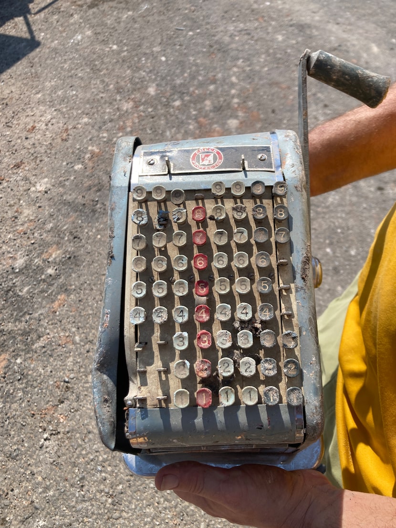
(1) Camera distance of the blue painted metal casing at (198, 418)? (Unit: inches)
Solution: 17.5 in
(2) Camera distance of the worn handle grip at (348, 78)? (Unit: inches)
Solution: 19.9 in
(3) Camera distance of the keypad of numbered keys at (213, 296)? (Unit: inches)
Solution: 18.5 in
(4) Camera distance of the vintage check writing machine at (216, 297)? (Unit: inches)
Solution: 18.4 in
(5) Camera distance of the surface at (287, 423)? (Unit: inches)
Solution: 17.4 in
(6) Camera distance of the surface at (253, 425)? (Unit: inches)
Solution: 17.4 in
